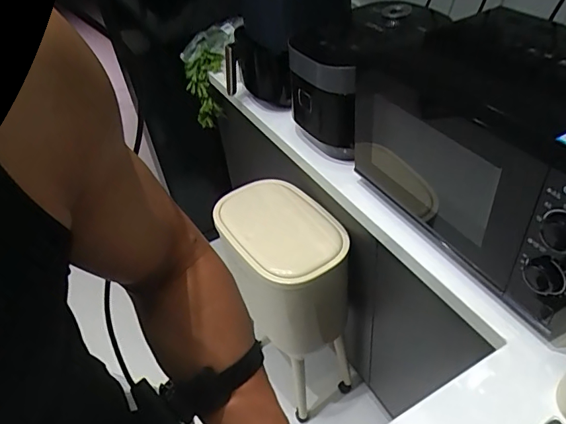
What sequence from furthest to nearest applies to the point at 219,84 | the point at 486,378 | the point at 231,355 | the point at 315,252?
the point at 219,84, the point at 315,252, the point at 486,378, the point at 231,355

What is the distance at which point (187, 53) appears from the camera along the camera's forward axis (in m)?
1.245

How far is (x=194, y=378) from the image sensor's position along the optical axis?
1.327 feet

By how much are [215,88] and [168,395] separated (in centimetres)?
97.9

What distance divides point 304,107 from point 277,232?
26.7 centimetres

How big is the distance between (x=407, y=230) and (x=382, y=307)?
30.2 centimetres

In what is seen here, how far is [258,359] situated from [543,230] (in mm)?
361

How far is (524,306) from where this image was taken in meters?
0.635

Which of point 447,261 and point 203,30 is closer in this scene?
point 447,261

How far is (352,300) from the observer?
1.095 metres

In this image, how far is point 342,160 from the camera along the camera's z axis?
2.956 ft

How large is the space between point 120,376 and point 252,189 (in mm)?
688

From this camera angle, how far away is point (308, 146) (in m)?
0.954

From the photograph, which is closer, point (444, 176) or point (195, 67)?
point (444, 176)

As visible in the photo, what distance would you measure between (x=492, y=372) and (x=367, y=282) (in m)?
0.418

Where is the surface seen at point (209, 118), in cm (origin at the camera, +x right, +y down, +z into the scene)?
(-20.9, -26.5, 129.1)

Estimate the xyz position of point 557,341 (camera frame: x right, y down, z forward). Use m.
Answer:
(0.369, 0.174, 0.614)

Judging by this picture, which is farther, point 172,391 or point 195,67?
point 195,67

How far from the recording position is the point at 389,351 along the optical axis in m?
1.091

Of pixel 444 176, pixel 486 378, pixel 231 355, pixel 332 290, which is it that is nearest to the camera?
pixel 231 355

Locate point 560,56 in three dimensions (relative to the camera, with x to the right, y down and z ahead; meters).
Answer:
(0.432, -0.242, 0.709)

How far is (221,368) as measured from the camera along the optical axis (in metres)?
0.400

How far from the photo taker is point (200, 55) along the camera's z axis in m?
1.245
